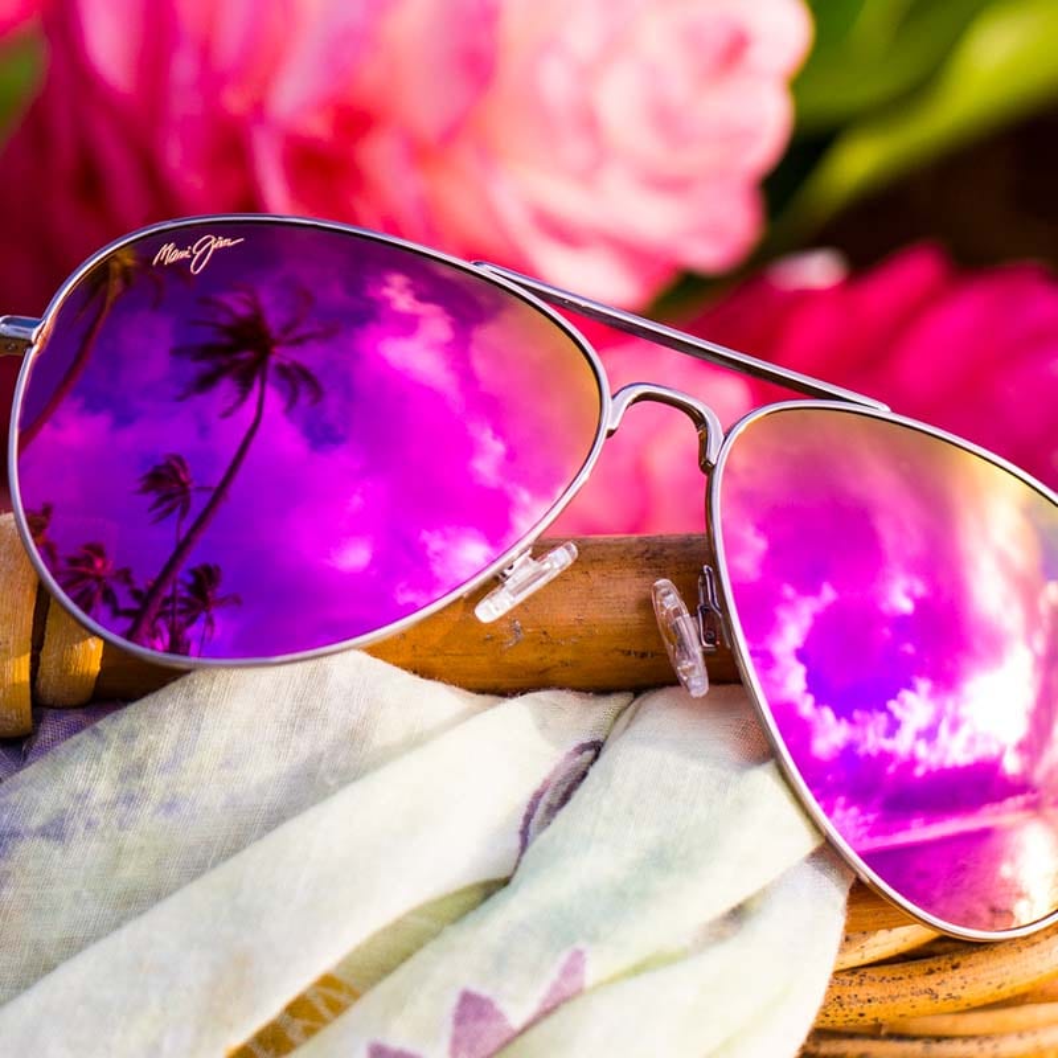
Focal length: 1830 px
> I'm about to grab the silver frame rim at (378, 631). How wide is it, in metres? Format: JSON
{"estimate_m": 0.061}
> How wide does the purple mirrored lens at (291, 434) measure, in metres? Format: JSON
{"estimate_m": 0.058}
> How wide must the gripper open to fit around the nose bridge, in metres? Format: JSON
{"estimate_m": 0.012}
